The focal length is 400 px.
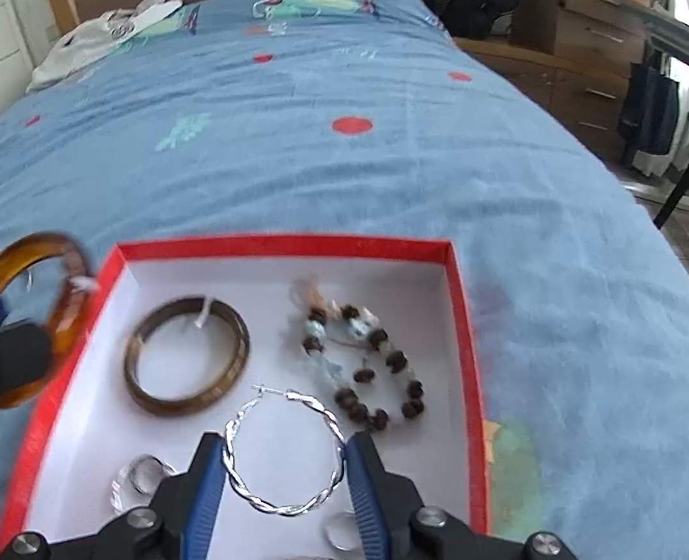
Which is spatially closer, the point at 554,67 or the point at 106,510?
the point at 106,510

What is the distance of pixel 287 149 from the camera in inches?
14.47

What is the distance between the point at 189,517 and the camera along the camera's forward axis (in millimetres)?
69

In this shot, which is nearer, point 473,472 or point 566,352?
point 473,472

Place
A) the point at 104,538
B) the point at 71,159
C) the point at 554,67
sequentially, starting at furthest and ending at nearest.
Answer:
the point at 554,67 > the point at 71,159 > the point at 104,538

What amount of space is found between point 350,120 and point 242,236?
262mm

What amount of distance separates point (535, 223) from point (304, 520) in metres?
0.252

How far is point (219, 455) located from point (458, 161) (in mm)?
317

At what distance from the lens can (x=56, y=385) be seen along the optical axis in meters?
0.155

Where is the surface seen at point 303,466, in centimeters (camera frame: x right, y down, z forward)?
(-1.7, 8.4, 16.4)

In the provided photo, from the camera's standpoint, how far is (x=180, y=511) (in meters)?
0.070

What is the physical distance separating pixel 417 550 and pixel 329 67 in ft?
2.114

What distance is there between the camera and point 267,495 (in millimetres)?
155

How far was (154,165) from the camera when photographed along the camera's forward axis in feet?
1.197

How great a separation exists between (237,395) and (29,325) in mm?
119

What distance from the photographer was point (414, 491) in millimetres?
84

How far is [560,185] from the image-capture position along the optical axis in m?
0.322

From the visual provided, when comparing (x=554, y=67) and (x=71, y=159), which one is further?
(x=554, y=67)

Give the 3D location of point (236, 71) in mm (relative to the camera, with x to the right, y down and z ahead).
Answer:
(-171, -369, 602)

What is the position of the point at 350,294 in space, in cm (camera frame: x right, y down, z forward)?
(0.3, 0.8, 22.7)

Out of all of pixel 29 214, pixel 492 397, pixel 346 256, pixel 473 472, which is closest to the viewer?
pixel 473 472

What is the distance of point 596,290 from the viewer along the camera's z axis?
0.226 meters

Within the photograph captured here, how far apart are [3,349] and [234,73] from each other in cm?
63.4
